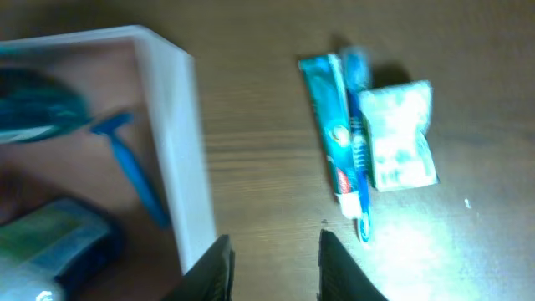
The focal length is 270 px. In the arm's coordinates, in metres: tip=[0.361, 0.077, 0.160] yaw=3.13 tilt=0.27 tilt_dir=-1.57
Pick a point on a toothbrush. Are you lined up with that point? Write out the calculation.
Toothbrush: at (357, 76)
Spot straight below the gripper: (266, 158)
Error right in the picture ~ 0.077 m
Error up in the picture ~ 0.076 m
Picture right, in the arm's axes = (cos(yaw), sin(yaw)) = (cos(3.13), sin(3.13)) = (-1.000, 0.012)
Picture up, in the arm's axes = (-sin(yaw), cos(yaw)) = (-0.012, -1.000)
Move = error right * picture right + error up * picture up = 0.077 * (-1.000, 0.012) + 0.076 * (-0.012, -1.000) = (-0.078, -0.075) m
Goal = tip + move = (0.361, 0.077) + (-0.078, -0.075) = (0.283, 0.002) m
Length of the move = sqrt((-0.078)**2 + (-0.075)**2) = 0.108 m
Lined up (within 0.02 m)? 0.108 >= 0.02, so no
